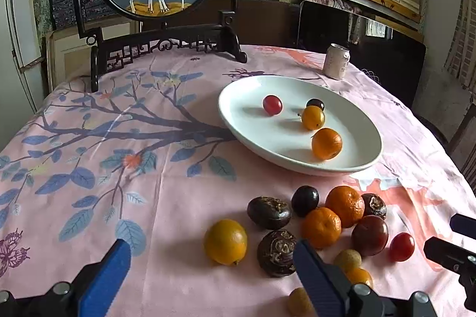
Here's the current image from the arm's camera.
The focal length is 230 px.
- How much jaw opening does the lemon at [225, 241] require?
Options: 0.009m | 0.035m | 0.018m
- 0.035m
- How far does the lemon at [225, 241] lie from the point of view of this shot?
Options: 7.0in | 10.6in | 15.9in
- 7.0in
